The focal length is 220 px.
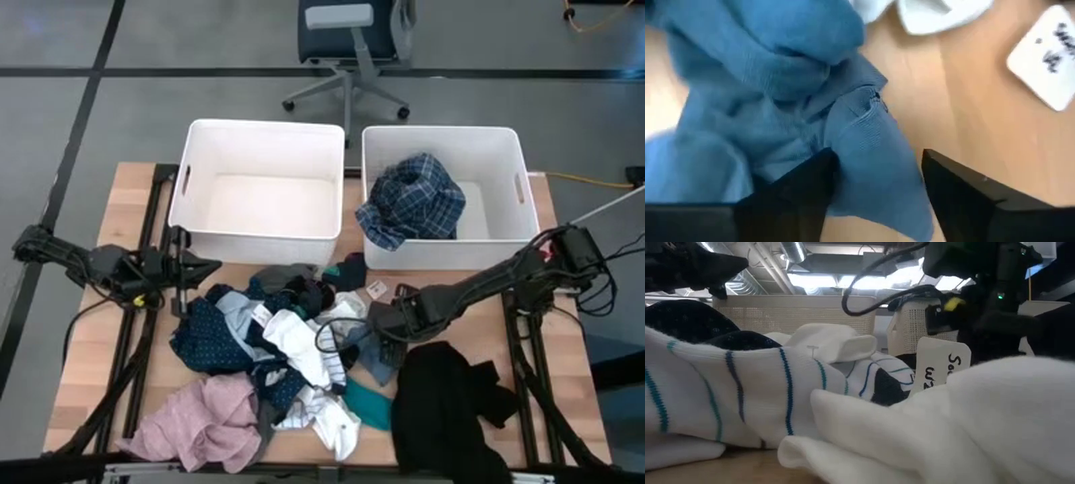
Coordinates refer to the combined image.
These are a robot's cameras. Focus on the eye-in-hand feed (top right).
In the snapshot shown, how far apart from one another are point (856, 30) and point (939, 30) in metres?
0.05

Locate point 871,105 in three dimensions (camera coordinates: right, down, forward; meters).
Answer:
(0.004, -0.007, 0.095)

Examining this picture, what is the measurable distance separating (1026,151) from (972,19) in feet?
0.27

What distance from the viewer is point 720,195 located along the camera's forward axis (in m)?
0.10

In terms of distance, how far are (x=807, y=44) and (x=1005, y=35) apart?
0.352 feet

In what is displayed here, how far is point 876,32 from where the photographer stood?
0.12m

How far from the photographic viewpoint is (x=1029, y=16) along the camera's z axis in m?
0.12

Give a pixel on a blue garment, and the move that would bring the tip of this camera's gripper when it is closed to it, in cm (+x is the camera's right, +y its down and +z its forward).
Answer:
(867,158), offset (-0.8, -0.3, -1.7)

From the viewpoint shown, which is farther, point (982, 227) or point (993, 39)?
point (993, 39)

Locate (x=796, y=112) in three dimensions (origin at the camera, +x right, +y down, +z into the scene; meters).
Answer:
(-0.031, -0.005, 0.105)

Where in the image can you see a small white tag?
[1047,57]

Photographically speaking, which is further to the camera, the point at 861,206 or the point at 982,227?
the point at 861,206

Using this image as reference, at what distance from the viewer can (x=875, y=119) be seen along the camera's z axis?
91 millimetres

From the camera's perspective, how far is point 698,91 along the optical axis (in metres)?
0.10

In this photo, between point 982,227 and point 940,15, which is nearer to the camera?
point 982,227

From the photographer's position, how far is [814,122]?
106 millimetres

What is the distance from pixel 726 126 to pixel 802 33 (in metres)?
0.06

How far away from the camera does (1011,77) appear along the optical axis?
0.12 m

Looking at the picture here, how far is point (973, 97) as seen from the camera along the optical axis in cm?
12.3
